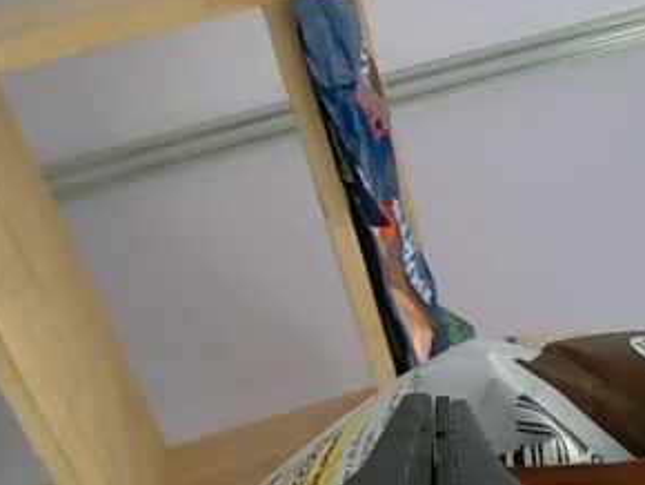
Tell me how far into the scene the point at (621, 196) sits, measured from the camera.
about 915 mm
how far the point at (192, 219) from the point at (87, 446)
about 426 mm
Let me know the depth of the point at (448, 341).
about 625 mm
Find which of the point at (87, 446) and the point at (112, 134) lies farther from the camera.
the point at (112, 134)
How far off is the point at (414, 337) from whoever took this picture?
about 562 mm
